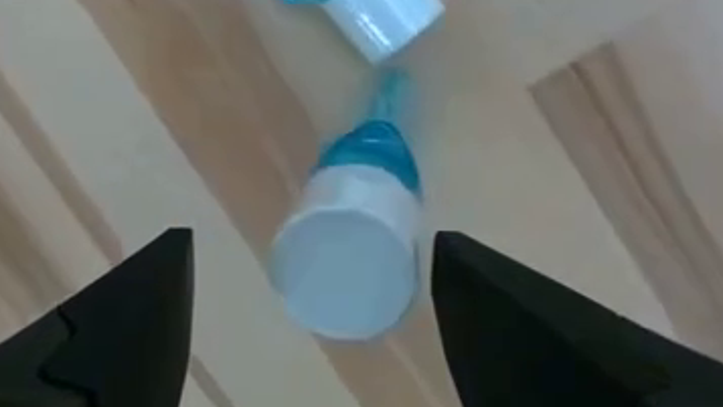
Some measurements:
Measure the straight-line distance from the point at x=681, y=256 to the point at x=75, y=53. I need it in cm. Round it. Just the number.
17
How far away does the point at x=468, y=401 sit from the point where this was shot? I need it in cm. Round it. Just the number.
10
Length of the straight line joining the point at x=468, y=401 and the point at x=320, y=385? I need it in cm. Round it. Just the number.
12
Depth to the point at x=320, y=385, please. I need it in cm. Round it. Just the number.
21
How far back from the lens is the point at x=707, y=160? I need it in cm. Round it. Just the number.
18
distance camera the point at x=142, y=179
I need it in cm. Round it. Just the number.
19
